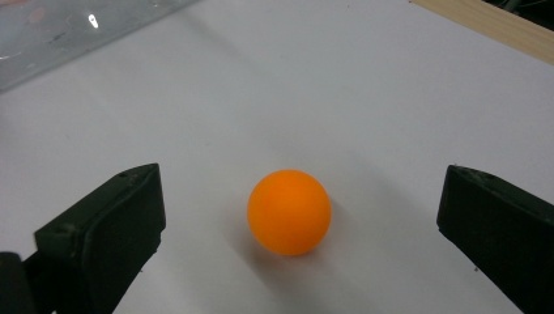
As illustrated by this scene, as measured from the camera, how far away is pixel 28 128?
18.4cm

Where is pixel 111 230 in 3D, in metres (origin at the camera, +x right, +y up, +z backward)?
(-0.036, -0.016, -0.062)

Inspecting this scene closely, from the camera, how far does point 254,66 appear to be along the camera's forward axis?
8.53 inches

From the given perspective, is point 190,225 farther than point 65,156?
No

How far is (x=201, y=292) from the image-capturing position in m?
0.135

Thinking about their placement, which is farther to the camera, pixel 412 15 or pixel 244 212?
pixel 412 15

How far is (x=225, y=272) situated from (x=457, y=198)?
107mm

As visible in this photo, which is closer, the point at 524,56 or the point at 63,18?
the point at 524,56

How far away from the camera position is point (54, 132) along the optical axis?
0.598 ft

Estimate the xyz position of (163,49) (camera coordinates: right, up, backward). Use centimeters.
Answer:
(-9.0, 8.7, -22.7)

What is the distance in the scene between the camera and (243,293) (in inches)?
5.29

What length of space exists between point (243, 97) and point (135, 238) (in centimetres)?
14.5

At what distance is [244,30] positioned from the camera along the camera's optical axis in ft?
0.787

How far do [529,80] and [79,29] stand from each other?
0.361 meters

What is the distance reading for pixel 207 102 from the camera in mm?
197

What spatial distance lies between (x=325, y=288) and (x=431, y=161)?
0.101 metres

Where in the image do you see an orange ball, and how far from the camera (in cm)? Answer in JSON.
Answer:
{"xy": [288, 213], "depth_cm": 11.8}

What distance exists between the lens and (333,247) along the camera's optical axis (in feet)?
0.479
